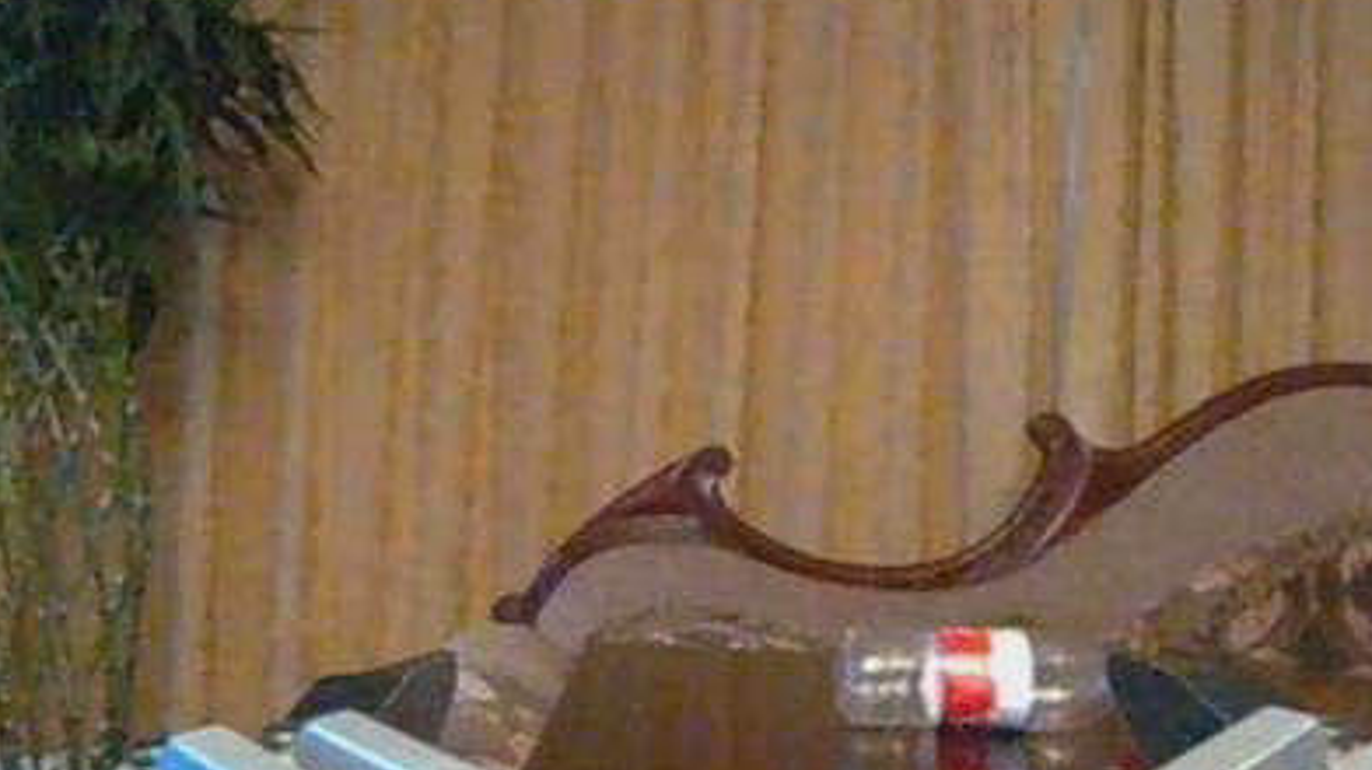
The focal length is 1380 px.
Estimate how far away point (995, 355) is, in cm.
274.6
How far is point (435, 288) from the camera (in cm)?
275.9
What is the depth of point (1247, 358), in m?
2.774
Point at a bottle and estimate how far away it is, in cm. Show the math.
Location: (915, 673)
Endpoints: (969, 725), (972, 627)
Apparent span = √((972 − 969)² + (725 − 627)²) = 98 px
True span ≈ 6.0 cm
Distance from the camera = focal length × true span ÷ apparent span = 1380 × 6.0 ÷ 98 = 84.5 cm
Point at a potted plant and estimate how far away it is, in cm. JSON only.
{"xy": [47, 40], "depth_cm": 198.1}
